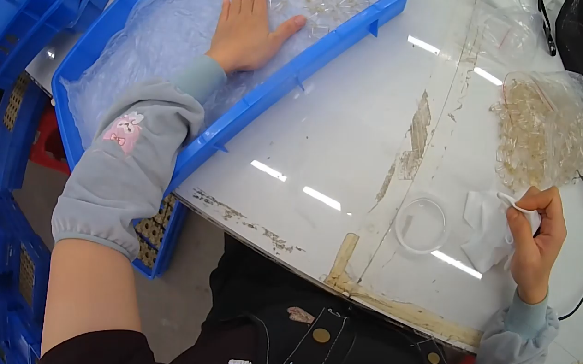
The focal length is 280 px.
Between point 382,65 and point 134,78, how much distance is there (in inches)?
15.37

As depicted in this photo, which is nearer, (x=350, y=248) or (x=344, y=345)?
(x=344, y=345)

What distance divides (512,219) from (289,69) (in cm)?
28.3

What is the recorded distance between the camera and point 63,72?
38.4 cm

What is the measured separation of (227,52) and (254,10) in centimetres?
10.4

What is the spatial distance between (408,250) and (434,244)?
0.033m

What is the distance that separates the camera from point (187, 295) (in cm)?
126.6

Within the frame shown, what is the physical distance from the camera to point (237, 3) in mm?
362

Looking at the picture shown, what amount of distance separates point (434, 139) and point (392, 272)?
170mm

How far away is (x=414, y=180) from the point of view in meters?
0.316

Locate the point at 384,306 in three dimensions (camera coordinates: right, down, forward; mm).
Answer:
(114, 154, 312)

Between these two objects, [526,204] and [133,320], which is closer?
[133,320]

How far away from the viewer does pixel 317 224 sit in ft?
1.094

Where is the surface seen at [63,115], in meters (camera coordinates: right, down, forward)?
(-0.399, -0.113, 0.367)

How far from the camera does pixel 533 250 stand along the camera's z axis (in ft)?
0.645

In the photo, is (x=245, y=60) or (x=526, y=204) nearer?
(x=526, y=204)

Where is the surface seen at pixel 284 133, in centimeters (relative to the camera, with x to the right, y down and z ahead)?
(-0.8, -6.1, 35.3)

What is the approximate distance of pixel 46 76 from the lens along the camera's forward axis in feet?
1.637

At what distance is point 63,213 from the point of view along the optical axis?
7.63 inches

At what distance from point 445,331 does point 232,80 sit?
1.457 ft

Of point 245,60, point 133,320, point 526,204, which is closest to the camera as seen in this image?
point 133,320

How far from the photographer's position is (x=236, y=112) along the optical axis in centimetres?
28.6

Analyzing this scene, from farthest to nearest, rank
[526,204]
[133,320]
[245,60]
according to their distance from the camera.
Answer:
[245,60]
[526,204]
[133,320]
